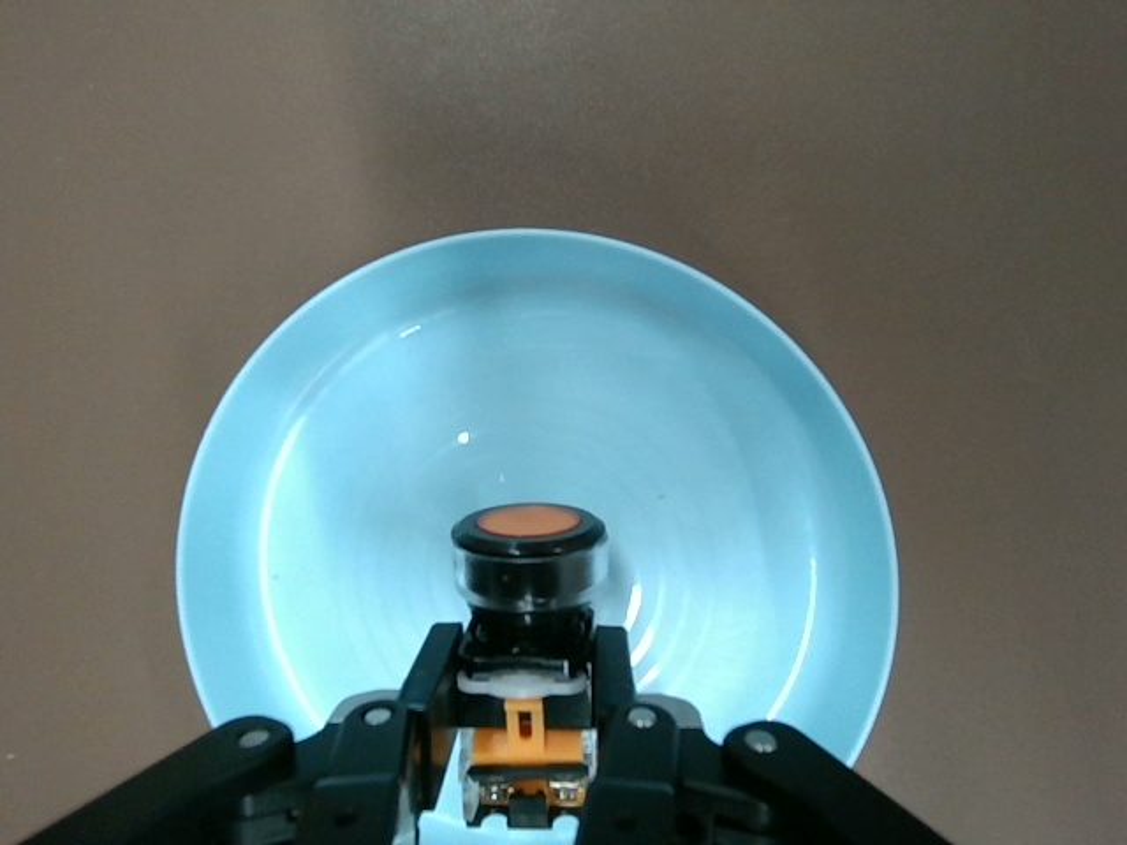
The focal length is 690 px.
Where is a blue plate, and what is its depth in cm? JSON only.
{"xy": [511, 365], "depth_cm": 18.0}
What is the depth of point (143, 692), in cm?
20.7
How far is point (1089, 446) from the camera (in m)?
0.178
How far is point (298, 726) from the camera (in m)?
0.191
